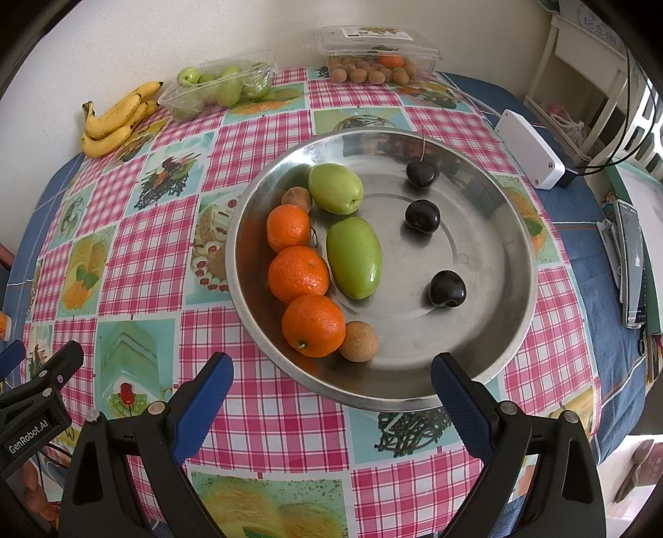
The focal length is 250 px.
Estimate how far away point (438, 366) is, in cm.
9.8
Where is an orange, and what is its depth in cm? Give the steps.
Pixel: (311, 324)
Edges: (291, 303), (337, 348)
Apparent span = sqrt((337 - 291)^2 + (348 - 303)^2) = 64 px
Physical span ≈ 3.5 cm
Depth = focal length * physical span / apparent span = 250 * 3.5 / 64 = 13.7 cm
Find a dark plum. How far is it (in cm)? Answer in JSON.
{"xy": [447, 290], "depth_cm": 15.6}
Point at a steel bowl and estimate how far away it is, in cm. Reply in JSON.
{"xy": [482, 241], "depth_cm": 18.6}
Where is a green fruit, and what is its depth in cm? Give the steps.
Pixel: (353, 245)
Edges: (342, 220), (369, 295)
Apparent span = sqrt((369 - 342)^2 + (295 - 220)^2) = 80 px
Physical span ≈ 5.1 cm
Depth = focal length * physical span / apparent span = 250 * 5.1 / 80 = 15.9 cm
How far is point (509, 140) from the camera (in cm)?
23.3
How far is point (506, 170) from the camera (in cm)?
22.4
